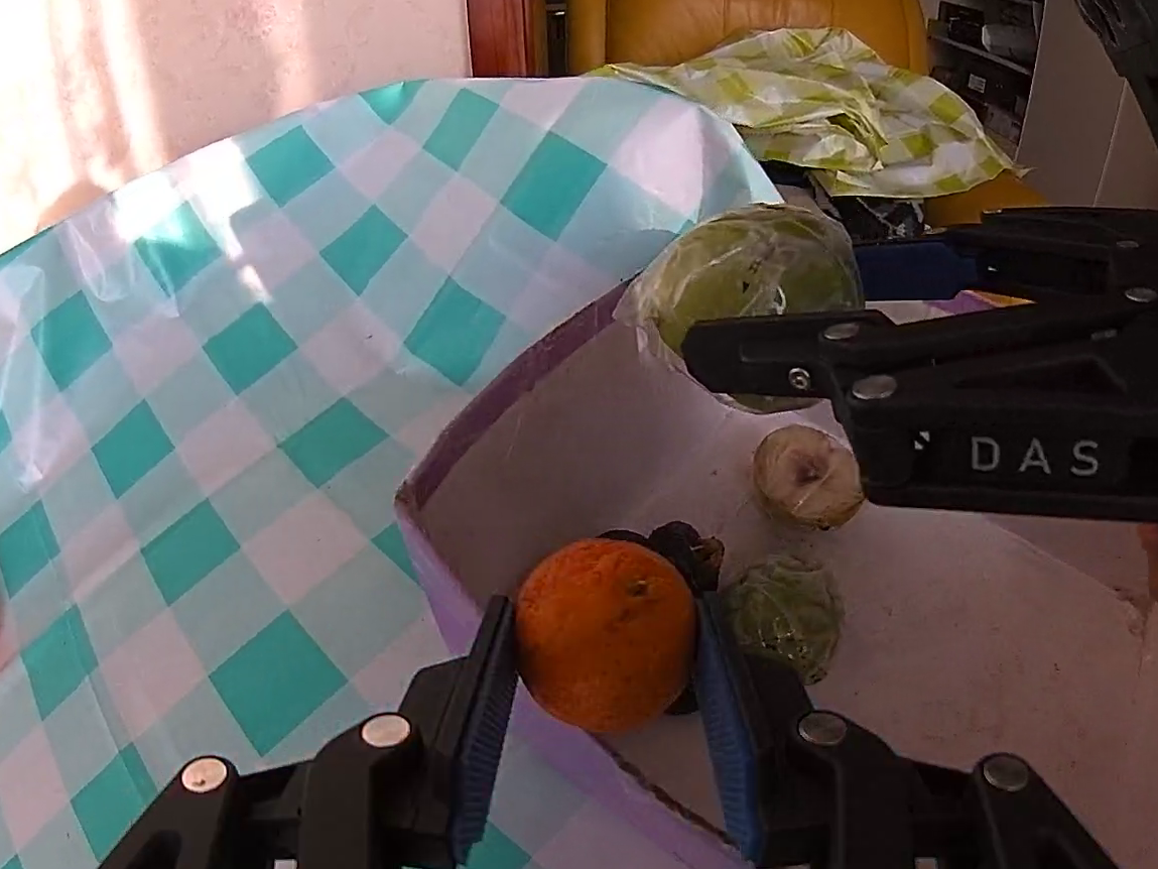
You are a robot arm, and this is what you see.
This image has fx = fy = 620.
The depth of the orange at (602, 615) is 10 cm.
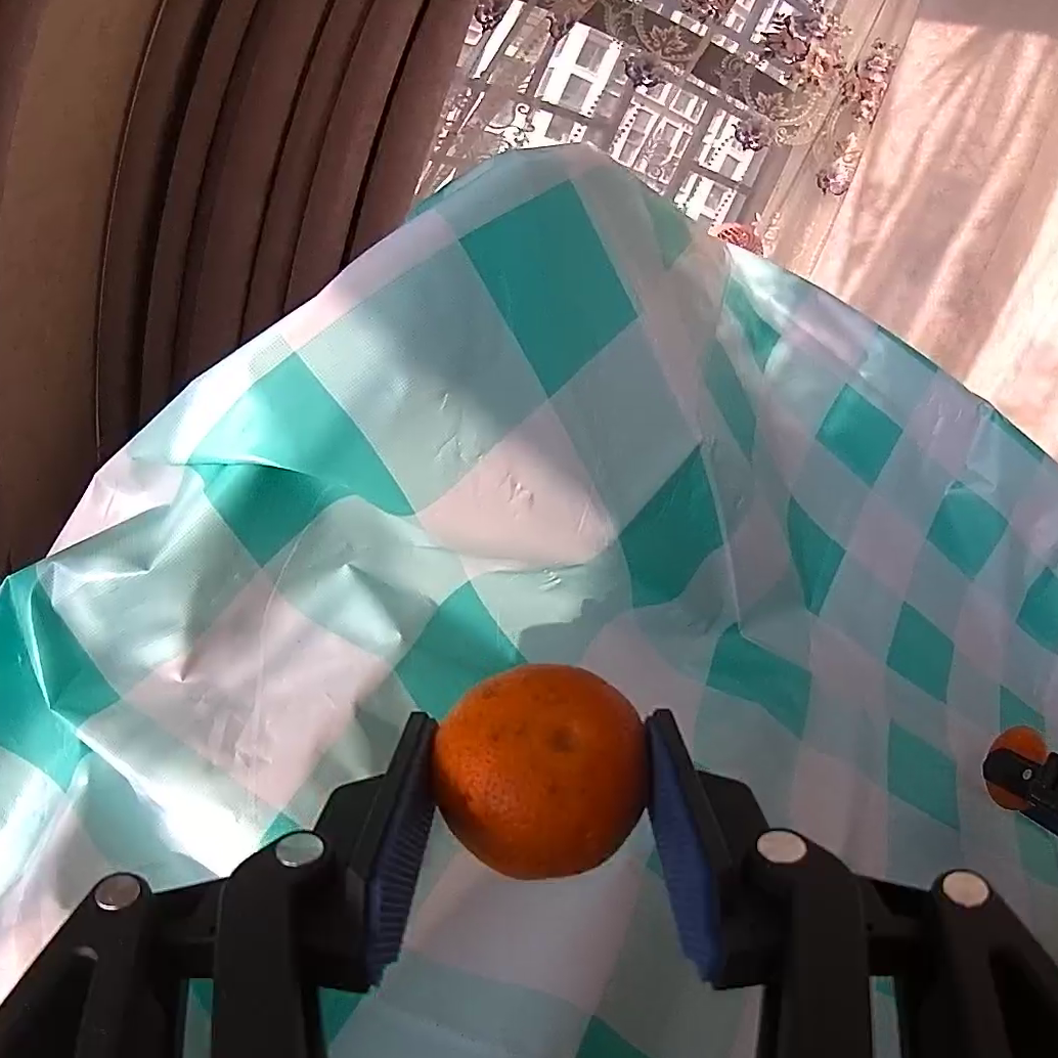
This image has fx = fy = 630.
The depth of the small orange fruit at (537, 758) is 10 cm.
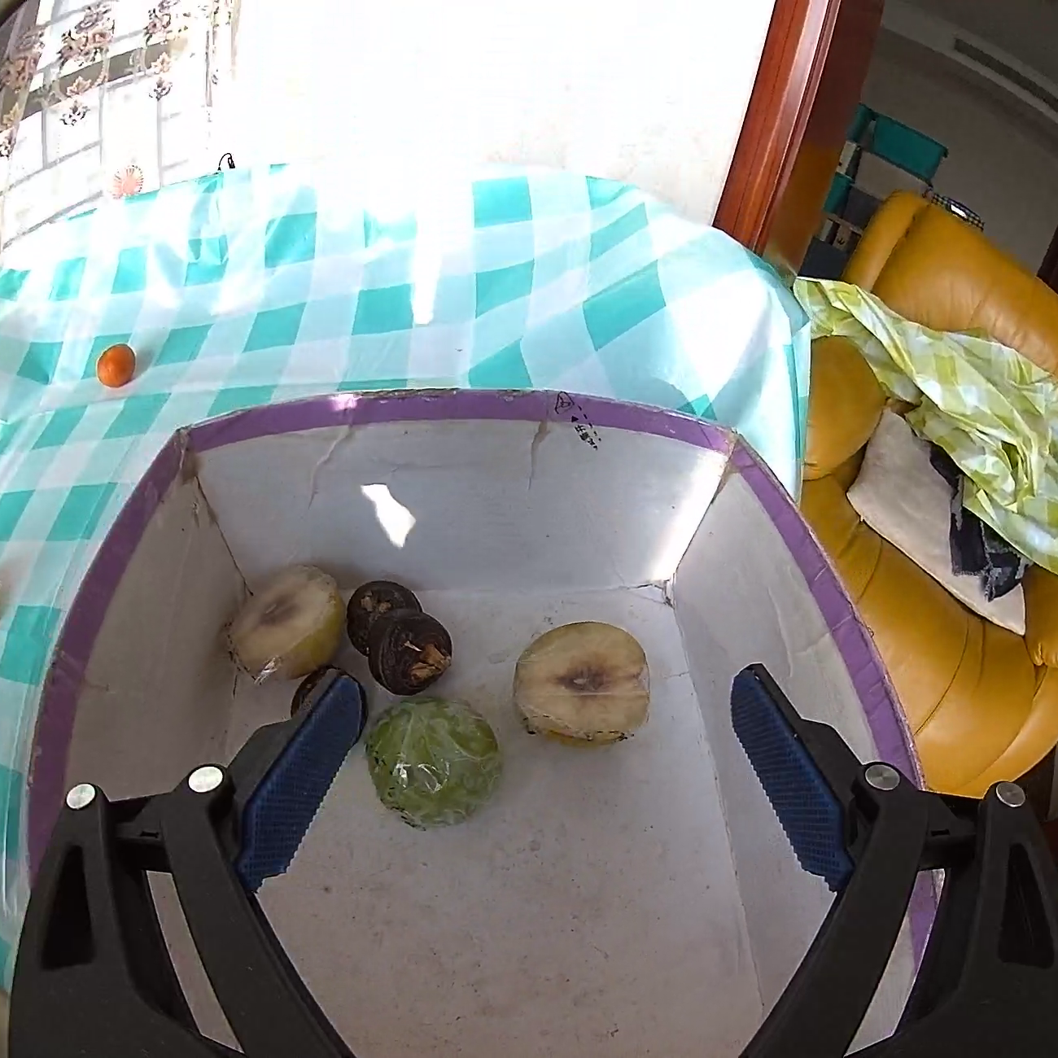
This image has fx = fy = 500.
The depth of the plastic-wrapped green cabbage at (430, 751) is 18 cm.
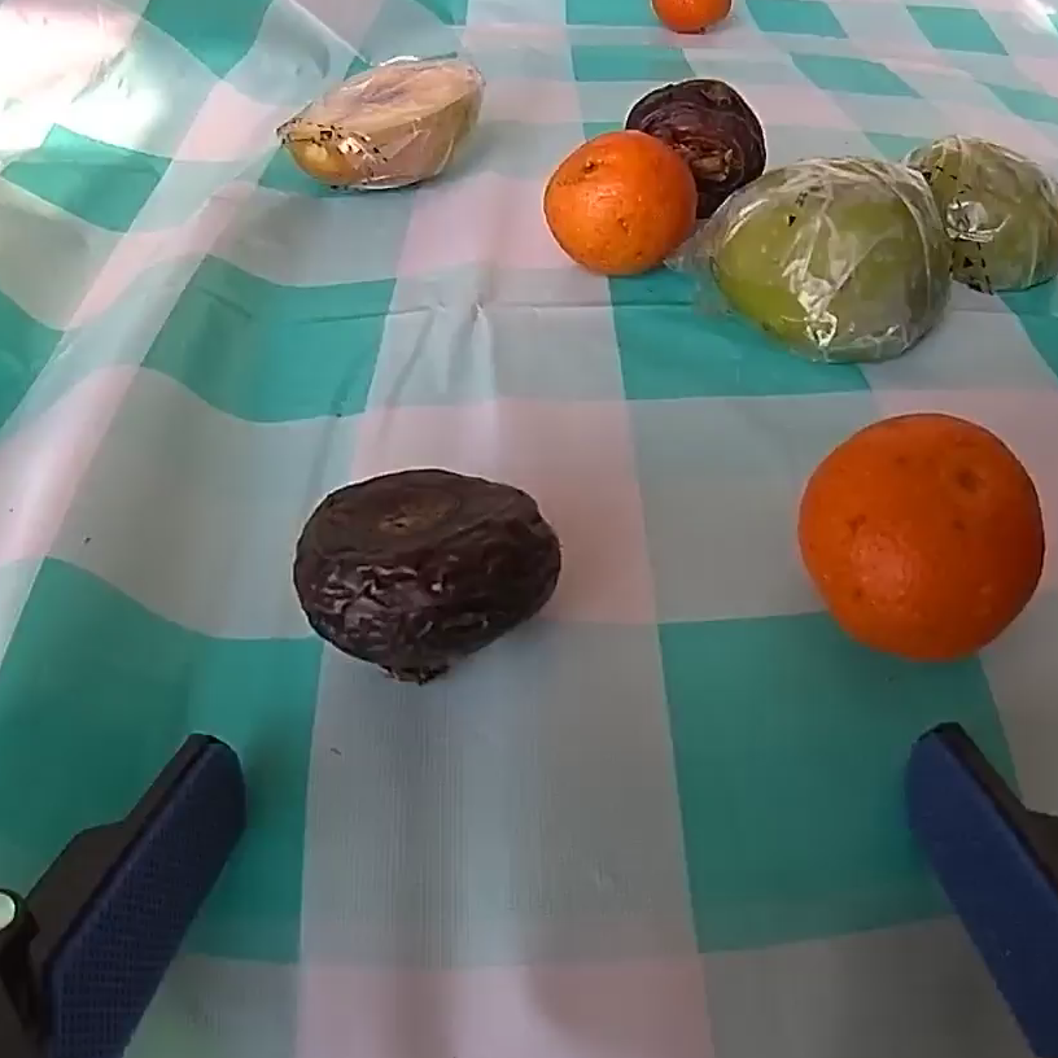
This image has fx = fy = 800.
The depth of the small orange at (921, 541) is 11 cm.
